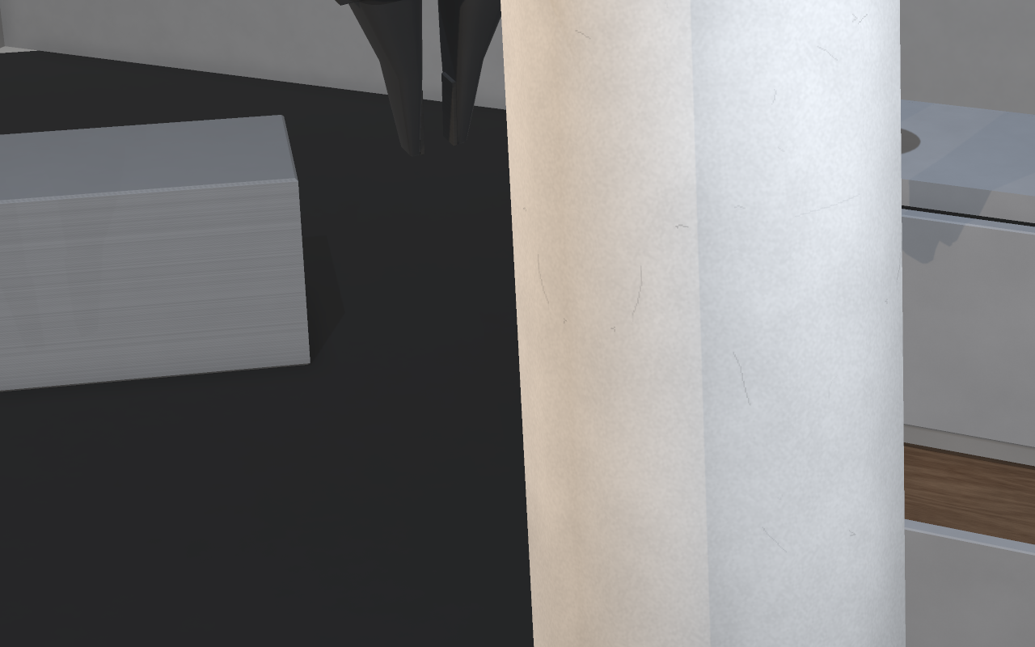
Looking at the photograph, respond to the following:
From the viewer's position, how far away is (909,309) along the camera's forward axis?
1.34 m

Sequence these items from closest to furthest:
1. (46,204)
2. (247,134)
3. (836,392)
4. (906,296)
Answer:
1. (836,392)
2. (906,296)
3. (46,204)
4. (247,134)

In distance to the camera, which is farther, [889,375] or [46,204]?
[46,204]

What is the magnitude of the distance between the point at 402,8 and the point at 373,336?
2.40 meters

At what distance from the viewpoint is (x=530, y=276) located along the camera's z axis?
15.80 inches

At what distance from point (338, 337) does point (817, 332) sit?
285.7cm

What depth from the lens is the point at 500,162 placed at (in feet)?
12.99

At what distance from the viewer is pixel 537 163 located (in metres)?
0.39

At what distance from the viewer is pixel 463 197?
3.79 metres

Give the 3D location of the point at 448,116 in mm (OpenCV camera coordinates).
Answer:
(-29, -88, 892)

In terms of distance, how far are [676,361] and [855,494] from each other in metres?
0.04

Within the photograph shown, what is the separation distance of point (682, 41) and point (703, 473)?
0.259 ft

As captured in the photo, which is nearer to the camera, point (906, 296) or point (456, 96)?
point (456, 96)

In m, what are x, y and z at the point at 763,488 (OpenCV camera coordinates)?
(0.045, 0.030, 0.386)

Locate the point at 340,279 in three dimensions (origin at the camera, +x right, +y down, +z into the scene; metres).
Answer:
(-0.291, -0.072, 3.439)

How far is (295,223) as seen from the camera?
303.7 centimetres

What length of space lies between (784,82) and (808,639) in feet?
0.34

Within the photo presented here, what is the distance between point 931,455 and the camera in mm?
1444

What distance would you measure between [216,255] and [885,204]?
8.837 feet

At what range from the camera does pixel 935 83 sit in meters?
3.84

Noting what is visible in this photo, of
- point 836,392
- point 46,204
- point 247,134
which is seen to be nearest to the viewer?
point 836,392

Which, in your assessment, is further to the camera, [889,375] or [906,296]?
[906,296]

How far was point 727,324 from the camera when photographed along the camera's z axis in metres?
0.38
